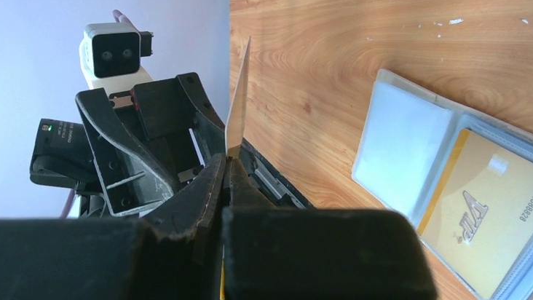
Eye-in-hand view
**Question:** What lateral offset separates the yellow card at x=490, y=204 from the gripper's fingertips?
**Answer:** Right: 146 mm

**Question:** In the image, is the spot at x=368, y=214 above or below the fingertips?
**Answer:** Below

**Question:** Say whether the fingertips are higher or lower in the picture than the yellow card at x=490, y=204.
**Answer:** Higher

